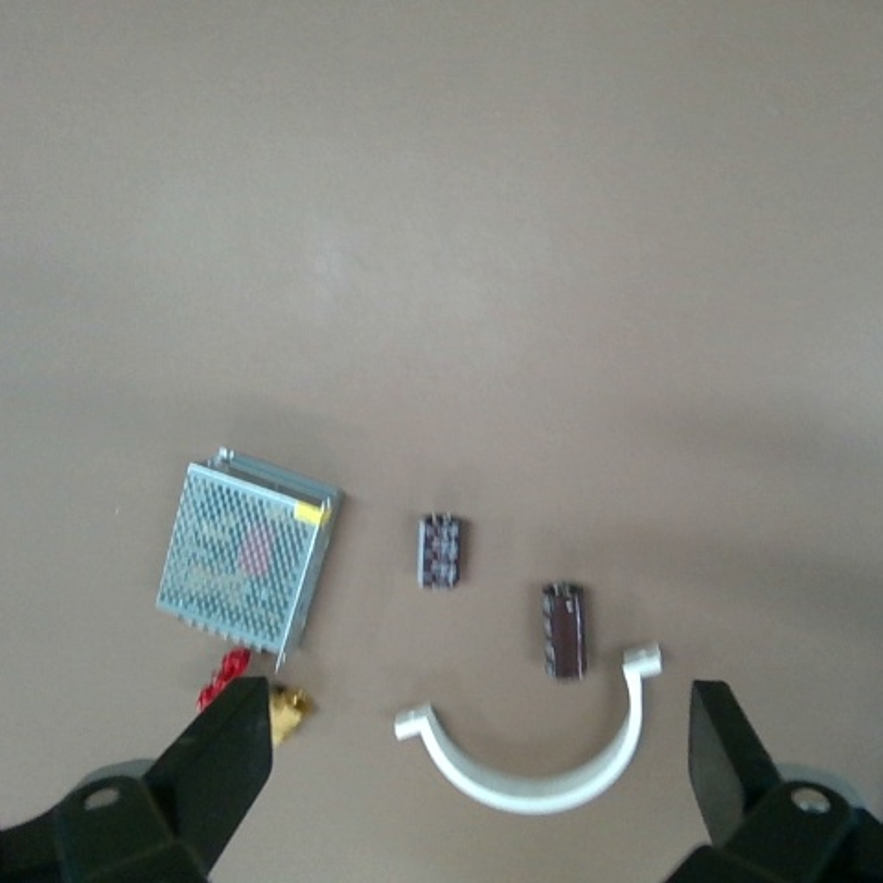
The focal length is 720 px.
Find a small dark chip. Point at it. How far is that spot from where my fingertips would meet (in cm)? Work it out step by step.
Where the fingertips would meet: at (479, 719), depth ≈ 16.4 cm
Small dark chip: at (440, 549), depth ≈ 49.2 cm
Forward = object depth - fingertip depth = 49.2 - 16.4 = 32.8 cm
Right of the fingertips ≈ -4.8 cm
Down from the fingertips ≈ 0.6 cm
Total distance = sqrt(forward^2 + right^2 + down^2) = sqrt(32.8^2 + (-4.8)^2 + 0.6^2) = 33.2 cm
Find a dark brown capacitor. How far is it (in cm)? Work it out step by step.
Position in the image: (565, 631)
Opposite edges: (563, 582), (565, 679)
Apparent size = sqrt((565 - 563)^2 + (679 - 582)^2) = 97 px
Real size ≈ 6.7 cm
Depth = focal length * real size / apparent size = 720 * 6.7 / 97 = 49.7 cm
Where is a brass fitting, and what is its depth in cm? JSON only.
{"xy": [293, 703], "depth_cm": 53.0}
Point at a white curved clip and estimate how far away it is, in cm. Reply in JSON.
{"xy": [538, 782], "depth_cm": 53.1}
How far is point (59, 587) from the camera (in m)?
0.551
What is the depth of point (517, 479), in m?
0.504
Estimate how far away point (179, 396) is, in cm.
52.0
